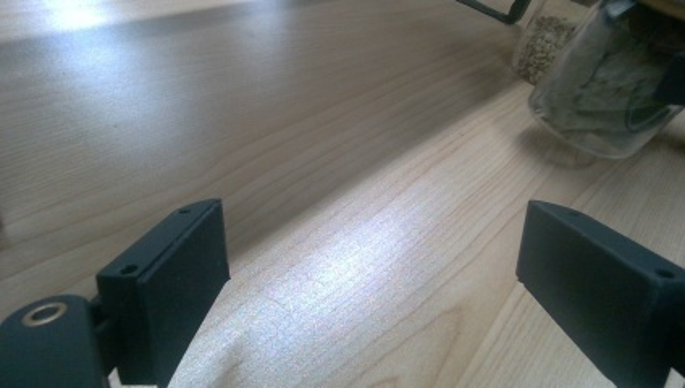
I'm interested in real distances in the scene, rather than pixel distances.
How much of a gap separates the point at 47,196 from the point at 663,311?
0.200 metres

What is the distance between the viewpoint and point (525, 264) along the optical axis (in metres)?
0.082

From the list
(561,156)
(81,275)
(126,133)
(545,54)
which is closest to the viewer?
(81,275)

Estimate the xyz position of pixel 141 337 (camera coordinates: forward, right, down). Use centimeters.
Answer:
(6.0, -3.5, 2.5)

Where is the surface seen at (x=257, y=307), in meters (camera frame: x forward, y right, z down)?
(0.130, -0.031, 0.043)

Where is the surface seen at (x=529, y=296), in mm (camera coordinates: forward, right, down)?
(148, 81, 44)

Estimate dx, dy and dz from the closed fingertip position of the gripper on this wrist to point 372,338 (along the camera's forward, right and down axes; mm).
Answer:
(16, 1, 47)

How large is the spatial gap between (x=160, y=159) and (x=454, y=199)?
150mm

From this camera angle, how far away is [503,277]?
15.4cm

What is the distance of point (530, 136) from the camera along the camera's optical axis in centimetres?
23.2

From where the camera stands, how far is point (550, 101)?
19.8cm

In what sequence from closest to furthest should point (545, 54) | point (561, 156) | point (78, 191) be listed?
point (78, 191) < point (561, 156) < point (545, 54)

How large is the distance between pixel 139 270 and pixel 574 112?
21.4 cm

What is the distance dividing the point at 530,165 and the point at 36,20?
34.5cm

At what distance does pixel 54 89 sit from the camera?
196 mm

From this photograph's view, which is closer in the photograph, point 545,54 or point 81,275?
point 81,275

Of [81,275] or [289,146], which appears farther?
[289,146]

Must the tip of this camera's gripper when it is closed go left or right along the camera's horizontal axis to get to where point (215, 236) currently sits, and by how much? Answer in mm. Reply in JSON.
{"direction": "left", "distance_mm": 41}

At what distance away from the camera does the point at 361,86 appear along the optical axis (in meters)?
0.243

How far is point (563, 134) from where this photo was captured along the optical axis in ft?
0.645

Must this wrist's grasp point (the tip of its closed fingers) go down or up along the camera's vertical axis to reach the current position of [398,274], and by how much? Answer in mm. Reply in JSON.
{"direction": "down", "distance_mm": 27}

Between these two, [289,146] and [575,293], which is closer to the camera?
[575,293]

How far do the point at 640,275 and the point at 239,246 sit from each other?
129mm

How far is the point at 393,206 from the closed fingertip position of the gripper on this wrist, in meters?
0.063

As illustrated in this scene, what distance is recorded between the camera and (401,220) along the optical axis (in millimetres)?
168

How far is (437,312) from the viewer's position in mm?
139

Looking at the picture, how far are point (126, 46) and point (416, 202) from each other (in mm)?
220
